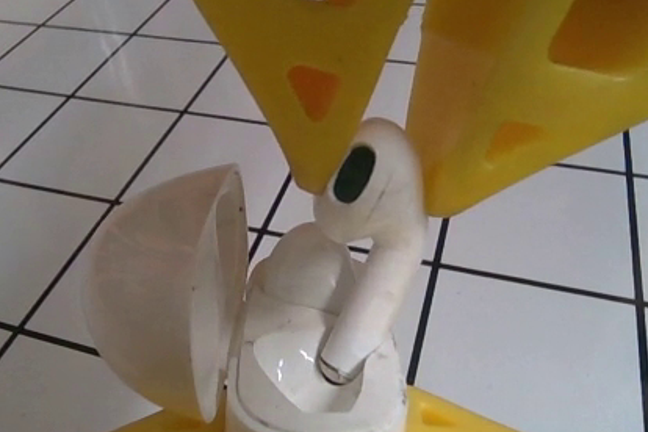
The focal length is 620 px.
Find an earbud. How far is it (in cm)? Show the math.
Pixel: (373, 199)
Edges: (367, 121), (375, 349)
Apparent size = sqrt((375 - 367)^2 + (349 - 121)^2) = 228 px
Physical size ≈ 2.7 cm
Distance from the camera = focal length * physical size / apparent size = 620 * 2.7 / 228 = 7.3 cm
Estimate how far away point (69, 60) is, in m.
0.529
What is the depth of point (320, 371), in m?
0.071
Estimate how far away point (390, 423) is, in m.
0.064
